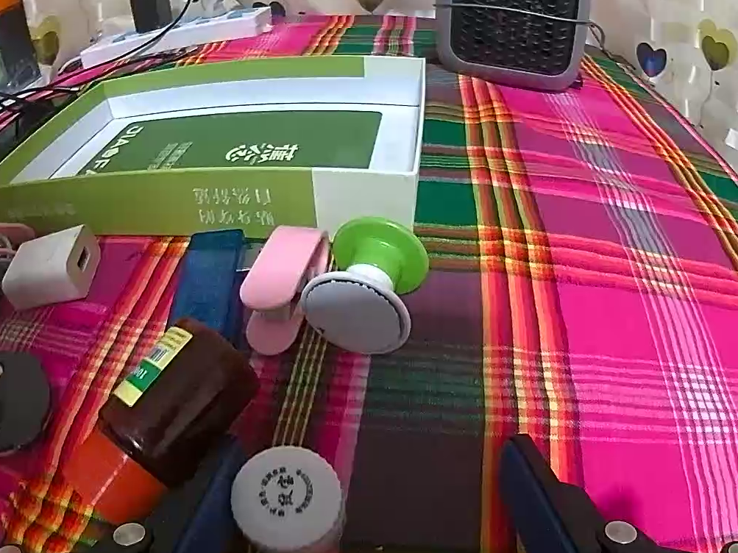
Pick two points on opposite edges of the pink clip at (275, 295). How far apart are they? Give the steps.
Real size ≈ 4.5 cm
Endpoints: (252, 348), (305, 228)
Apparent size = √((305 - 252)² + (348 - 228)²) = 131 px
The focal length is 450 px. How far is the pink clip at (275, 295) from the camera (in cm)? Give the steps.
Depth = focal length × real size / apparent size = 450 × 4.5 / 131 = 15.5 cm
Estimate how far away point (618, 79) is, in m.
0.37
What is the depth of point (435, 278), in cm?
16.7
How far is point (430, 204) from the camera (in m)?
0.20
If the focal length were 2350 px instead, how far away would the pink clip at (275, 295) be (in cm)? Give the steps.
Depth = focal length × real size / apparent size = 2350 × 4.5 / 131 = 80.7 cm
